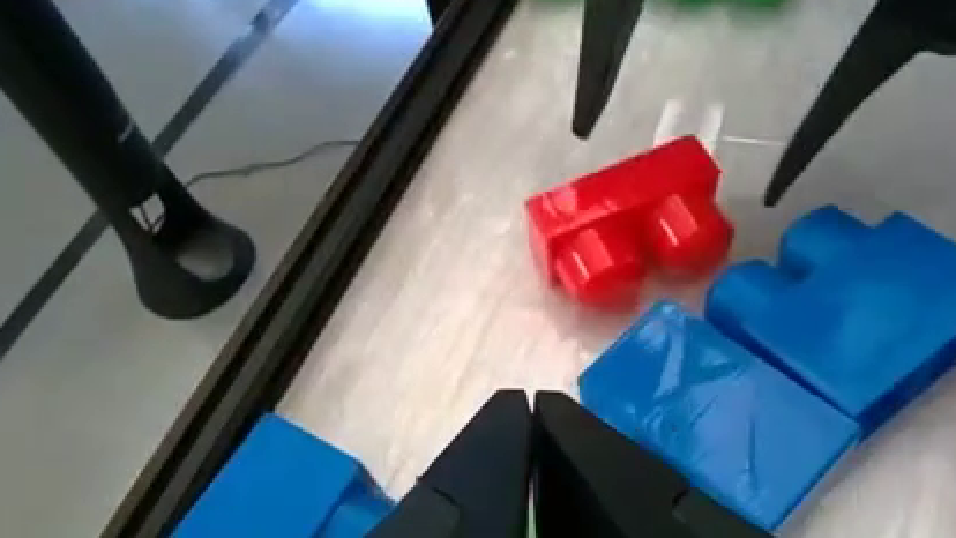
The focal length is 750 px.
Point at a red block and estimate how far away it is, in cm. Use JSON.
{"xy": [633, 215], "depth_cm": 25.1}
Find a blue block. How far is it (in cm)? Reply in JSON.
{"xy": [680, 389], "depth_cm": 20.2}
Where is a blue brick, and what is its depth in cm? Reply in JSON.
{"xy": [289, 504], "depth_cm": 20.7}
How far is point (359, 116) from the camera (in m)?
1.707
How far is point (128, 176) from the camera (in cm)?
129.5
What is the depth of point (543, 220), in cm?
25.3
